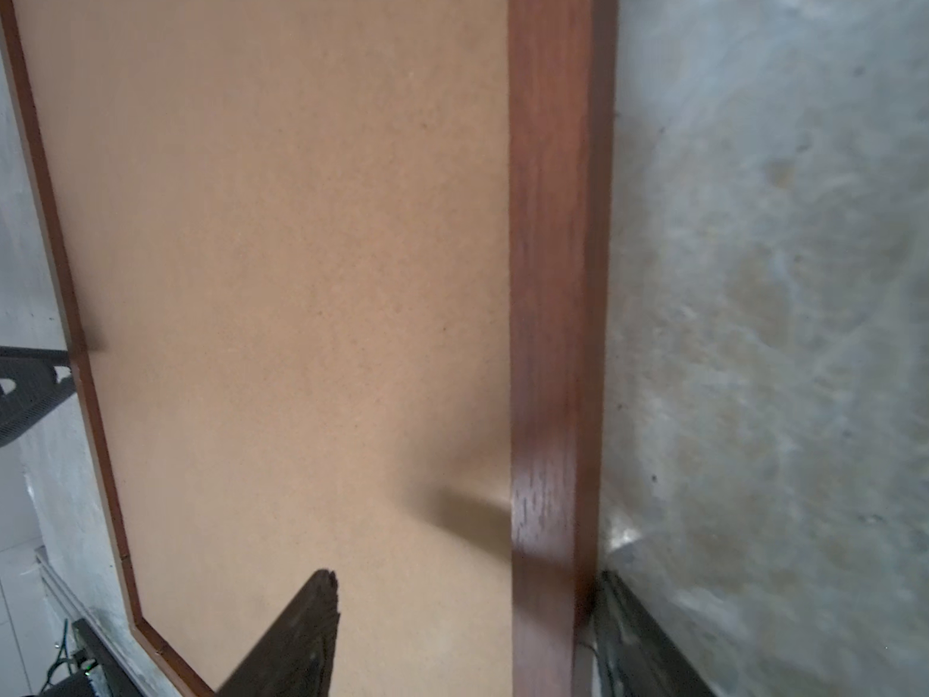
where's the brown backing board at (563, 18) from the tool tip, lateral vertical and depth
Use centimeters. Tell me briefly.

Looks like 1.8cm right, 10.7cm up and 2.8cm forward.

